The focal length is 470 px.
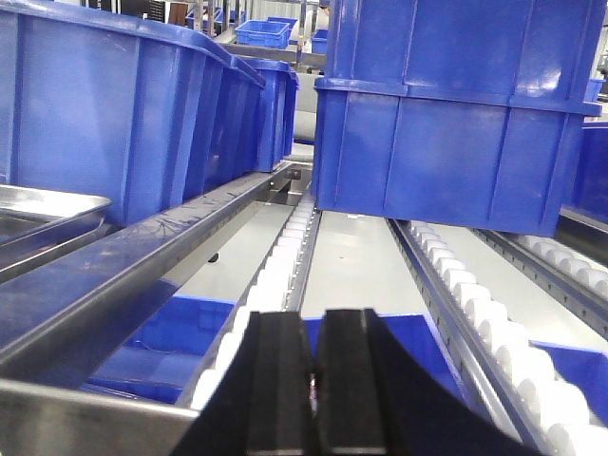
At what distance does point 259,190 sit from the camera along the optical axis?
75.4 cm

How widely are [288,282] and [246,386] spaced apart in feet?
0.943

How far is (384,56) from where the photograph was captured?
586 mm

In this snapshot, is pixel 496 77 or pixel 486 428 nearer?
pixel 486 428

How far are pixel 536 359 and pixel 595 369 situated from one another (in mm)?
863

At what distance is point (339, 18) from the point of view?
0.590 m

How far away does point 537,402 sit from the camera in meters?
0.250

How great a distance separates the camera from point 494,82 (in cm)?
57.7

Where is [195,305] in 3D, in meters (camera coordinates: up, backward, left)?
(-0.202, -1.020, 0.234)

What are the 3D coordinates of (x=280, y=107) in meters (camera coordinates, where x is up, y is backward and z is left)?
(0.216, -0.975, 0.047)

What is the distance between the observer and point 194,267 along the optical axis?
37.4 centimetres

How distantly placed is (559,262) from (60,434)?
53.2 cm

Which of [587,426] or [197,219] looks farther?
[197,219]

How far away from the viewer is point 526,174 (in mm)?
602

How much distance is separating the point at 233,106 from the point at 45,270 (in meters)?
0.452

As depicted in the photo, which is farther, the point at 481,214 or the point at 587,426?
the point at 481,214

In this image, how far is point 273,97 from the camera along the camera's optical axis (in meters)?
0.903
